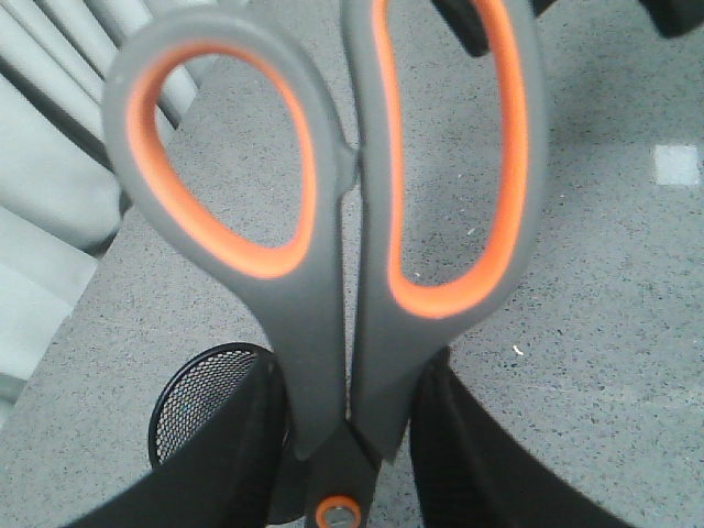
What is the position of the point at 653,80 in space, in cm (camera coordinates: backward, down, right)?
(-49.0, -14.4, 26.9)

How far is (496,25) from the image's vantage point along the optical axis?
3.36 inches

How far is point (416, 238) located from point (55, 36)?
34.9 cm

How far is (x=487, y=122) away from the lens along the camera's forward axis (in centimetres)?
51.2

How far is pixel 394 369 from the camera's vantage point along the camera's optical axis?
3.94 inches

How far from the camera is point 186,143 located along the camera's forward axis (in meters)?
0.609

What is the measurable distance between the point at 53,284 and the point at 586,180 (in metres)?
0.463

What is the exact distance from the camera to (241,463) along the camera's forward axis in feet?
0.242

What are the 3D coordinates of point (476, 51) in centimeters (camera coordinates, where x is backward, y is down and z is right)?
(-17.2, -6.0, 3.9)

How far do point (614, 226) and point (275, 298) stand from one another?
388mm

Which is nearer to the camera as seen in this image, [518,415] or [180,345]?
[518,415]

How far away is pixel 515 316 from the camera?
1.298ft

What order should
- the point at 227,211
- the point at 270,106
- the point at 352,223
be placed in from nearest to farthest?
the point at 352,223 < the point at 227,211 < the point at 270,106

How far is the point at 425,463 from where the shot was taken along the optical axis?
0.336 feet

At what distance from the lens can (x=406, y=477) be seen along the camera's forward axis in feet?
1.155

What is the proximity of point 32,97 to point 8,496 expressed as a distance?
0.333 m

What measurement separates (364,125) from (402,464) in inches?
12.53

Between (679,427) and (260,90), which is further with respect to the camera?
(260,90)

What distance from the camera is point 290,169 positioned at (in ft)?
1.783

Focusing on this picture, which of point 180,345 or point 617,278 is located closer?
point 617,278

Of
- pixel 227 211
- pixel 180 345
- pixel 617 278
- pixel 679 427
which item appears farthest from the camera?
pixel 227 211

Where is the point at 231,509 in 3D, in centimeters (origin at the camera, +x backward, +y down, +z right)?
(-6.4, 3.1, -1.4)

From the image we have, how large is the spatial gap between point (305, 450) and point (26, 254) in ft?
1.403
